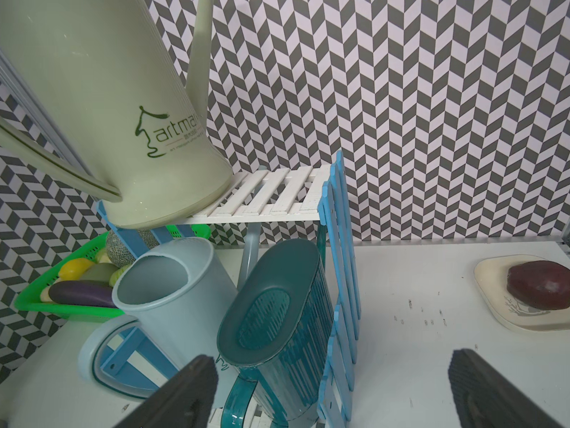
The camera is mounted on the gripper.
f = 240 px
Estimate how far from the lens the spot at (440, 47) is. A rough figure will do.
37 centimeters.

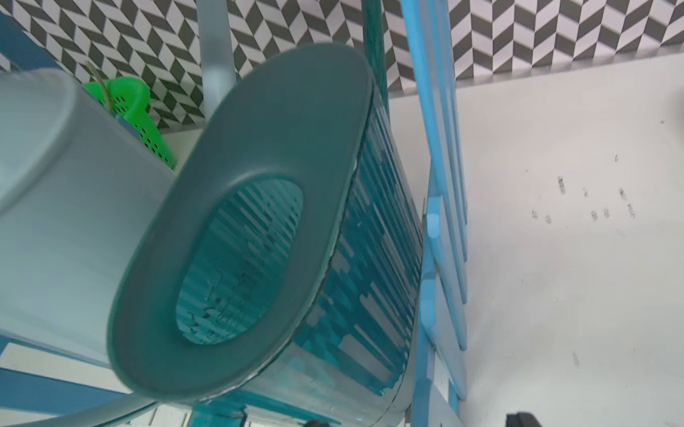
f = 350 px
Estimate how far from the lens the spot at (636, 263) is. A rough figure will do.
27 centimeters.

